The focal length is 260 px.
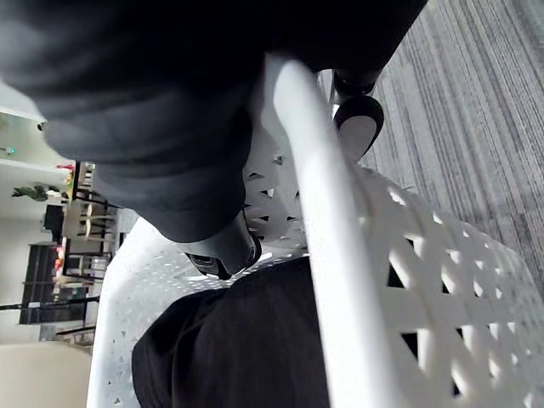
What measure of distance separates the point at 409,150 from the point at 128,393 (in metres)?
0.645

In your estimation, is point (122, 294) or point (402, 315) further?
point (122, 294)

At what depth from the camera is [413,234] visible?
0.258 ft

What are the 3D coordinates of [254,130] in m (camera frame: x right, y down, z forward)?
(-0.003, -0.022, 0.066)

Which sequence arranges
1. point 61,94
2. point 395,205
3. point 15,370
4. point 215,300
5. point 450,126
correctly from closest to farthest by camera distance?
point 61,94
point 395,205
point 215,300
point 15,370
point 450,126

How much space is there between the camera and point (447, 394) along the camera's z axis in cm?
5.8

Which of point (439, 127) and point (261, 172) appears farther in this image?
point (439, 127)

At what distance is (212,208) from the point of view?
0.065m

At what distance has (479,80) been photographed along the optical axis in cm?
48.5

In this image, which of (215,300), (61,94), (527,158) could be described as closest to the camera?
(61,94)

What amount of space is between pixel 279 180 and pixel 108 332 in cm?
21.9

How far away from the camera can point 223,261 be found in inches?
3.46

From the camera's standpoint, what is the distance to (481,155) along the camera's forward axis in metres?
0.475

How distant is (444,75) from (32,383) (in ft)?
2.800

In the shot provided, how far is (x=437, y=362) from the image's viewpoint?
6.0 centimetres

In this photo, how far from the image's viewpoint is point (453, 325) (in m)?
0.077

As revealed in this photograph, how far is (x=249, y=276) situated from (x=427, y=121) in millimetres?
587

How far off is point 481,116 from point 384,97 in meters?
0.223

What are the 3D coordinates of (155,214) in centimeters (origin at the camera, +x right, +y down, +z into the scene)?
(-2.8, 0.0, 6.4)

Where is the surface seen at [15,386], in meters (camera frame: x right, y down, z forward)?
(-0.293, 0.202, 0.290)

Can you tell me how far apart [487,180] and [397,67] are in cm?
34.5

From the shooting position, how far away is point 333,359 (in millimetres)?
46

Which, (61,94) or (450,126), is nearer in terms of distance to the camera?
(61,94)
